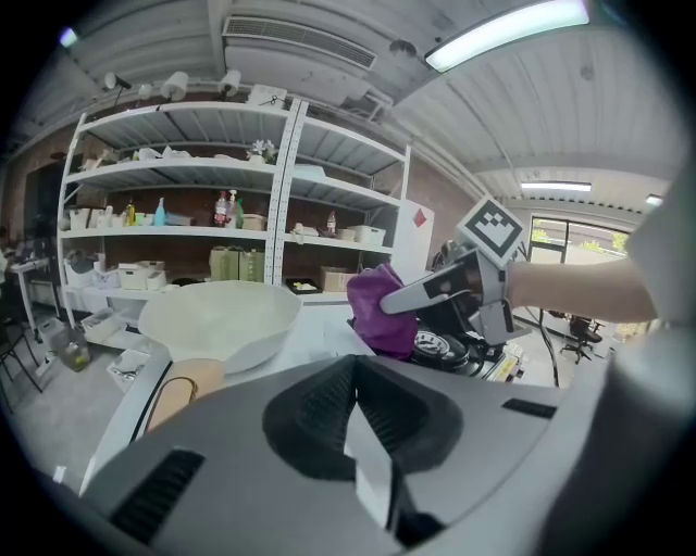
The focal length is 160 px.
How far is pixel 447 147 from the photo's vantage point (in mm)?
2079

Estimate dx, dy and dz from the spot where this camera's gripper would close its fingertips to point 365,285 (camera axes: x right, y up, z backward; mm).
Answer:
(13, 43, -108)

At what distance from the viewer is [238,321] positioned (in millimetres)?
366

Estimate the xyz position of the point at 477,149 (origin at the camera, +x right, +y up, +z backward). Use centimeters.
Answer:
(208.0, 210.5, -185.9)

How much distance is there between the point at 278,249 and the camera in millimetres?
1004

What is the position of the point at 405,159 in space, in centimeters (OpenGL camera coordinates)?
(49.1, 107.1, -125.1)

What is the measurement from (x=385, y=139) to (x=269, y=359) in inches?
104.56

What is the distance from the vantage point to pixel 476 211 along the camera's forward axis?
14.6cm

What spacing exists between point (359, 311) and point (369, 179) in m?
2.003

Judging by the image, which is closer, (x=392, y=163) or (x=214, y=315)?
(x=214, y=315)

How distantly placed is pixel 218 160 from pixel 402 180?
1404 mm

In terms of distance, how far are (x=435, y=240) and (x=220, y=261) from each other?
297.3cm

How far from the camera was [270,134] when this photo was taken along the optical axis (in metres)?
1.006

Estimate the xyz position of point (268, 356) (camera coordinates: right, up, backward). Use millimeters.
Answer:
(-136, -131, -240)

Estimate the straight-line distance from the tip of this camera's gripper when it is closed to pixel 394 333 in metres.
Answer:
0.105

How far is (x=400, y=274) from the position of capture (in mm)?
1614

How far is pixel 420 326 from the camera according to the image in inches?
11.86

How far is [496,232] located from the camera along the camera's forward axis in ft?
0.442

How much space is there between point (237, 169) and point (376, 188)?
5.270ft

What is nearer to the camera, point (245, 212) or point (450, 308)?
point (450, 308)

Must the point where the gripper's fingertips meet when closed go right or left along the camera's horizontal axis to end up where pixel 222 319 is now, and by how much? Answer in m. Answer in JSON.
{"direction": "left", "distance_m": 0.333}

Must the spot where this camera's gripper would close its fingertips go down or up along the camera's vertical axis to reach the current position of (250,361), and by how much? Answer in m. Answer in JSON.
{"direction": "down", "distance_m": 0.071}

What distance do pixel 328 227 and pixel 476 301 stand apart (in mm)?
1223

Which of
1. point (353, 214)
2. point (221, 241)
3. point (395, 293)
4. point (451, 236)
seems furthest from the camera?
point (451, 236)

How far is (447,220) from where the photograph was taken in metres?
2.717

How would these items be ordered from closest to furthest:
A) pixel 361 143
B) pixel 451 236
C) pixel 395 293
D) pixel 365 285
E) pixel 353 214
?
pixel 395 293 < pixel 365 285 < pixel 361 143 < pixel 353 214 < pixel 451 236

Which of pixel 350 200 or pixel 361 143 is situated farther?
pixel 350 200
